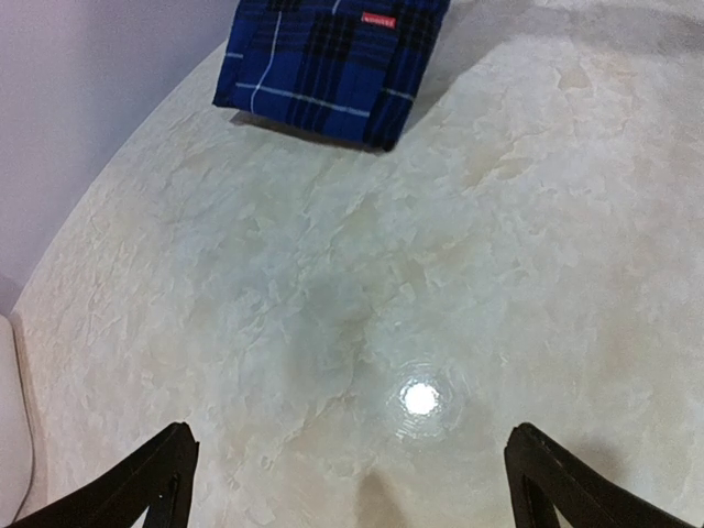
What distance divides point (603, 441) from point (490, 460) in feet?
0.19

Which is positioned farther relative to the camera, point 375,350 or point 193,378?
point 193,378

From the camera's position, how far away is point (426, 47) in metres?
0.24

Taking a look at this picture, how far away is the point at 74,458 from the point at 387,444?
291mm

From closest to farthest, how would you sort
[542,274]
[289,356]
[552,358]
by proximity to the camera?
[552,358]
[542,274]
[289,356]

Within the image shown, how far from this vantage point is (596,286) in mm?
170

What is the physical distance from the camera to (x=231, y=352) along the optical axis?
235 millimetres

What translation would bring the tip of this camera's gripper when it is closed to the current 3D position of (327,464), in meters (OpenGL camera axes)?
(-0.012, -0.058, -0.087)

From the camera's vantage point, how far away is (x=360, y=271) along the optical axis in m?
0.23

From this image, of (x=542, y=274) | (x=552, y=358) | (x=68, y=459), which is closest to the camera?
(x=552, y=358)

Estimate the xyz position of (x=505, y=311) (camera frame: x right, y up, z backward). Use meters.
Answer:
(0.082, -0.028, -0.185)

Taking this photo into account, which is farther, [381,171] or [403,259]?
[381,171]

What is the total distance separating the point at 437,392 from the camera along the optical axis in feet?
0.59

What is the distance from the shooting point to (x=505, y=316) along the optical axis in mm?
184

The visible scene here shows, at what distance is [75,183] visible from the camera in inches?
17.84

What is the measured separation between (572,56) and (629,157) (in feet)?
0.39

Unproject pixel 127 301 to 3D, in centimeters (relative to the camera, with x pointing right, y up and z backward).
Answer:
(-20.4, -4.0, -30.1)

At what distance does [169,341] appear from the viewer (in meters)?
0.26

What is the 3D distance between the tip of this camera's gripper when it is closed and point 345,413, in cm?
10.3

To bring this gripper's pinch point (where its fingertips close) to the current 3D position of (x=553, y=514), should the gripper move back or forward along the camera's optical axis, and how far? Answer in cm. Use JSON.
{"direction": "back", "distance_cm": 1.9}

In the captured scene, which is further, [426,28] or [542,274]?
[426,28]

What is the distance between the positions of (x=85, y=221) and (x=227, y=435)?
14.81 inches

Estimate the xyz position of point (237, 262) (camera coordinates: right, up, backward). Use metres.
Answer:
(-0.083, -0.003, -0.270)

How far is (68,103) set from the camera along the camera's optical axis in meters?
0.40

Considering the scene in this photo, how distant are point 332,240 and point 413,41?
155 mm

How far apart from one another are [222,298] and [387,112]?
0.587ft

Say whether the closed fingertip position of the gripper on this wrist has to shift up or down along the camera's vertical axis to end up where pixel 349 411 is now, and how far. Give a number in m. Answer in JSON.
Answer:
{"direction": "down", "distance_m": 0.030}
